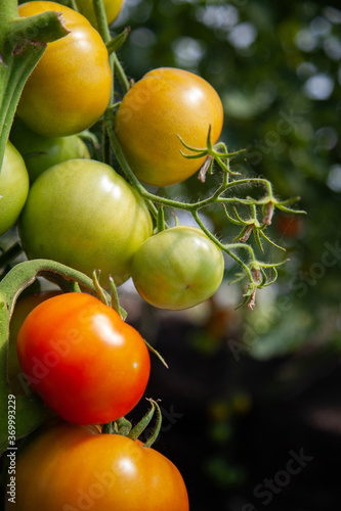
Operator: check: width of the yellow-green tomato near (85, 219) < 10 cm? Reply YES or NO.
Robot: YES
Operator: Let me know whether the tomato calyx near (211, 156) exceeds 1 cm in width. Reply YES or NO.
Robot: YES
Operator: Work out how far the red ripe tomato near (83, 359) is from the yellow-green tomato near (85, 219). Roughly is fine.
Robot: 8 cm
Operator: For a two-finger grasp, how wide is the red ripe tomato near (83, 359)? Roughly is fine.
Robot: 6 cm
